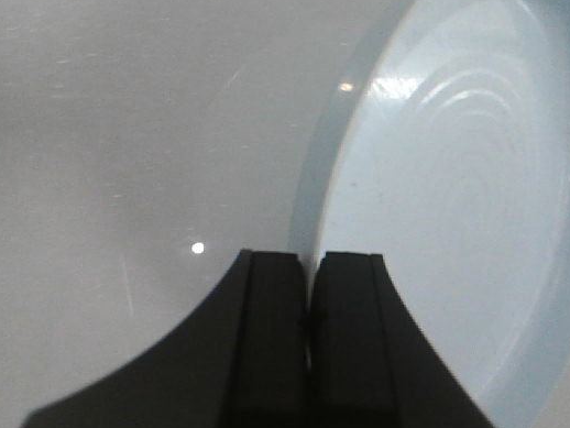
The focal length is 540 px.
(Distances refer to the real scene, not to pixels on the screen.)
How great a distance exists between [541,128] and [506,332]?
8.2cm

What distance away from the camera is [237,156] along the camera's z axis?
215 mm

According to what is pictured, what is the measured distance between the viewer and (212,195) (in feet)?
0.706

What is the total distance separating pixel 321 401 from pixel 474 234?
0.128 metres

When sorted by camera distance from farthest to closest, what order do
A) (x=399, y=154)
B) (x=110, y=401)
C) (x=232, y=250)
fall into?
(x=232, y=250), (x=399, y=154), (x=110, y=401)

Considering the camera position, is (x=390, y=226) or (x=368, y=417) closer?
(x=368, y=417)

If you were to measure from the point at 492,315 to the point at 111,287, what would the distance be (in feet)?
0.476

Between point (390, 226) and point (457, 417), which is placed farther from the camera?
point (390, 226)

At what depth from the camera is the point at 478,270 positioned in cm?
19.4

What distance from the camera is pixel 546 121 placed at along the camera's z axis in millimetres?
203

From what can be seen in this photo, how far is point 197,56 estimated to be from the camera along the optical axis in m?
0.205

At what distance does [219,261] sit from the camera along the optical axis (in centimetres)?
22.0

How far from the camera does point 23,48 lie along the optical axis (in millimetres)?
188

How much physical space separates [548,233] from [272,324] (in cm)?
17.2

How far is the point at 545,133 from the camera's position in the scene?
20.4 centimetres

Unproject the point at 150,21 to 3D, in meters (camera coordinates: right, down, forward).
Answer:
(-0.050, -0.071, 0.198)

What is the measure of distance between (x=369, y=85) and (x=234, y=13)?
3.54 inches

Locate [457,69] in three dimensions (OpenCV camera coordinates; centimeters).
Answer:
(5.3, -4.4, 16.0)

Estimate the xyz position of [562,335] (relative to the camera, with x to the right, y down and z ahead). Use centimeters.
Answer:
(11.6, 5.0, 22.6)

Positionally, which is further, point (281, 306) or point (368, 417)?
point (281, 306)

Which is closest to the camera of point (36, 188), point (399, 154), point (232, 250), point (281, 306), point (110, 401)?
point (110, 401)

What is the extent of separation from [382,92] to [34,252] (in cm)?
13.7

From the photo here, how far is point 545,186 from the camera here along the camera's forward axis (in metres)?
0.213
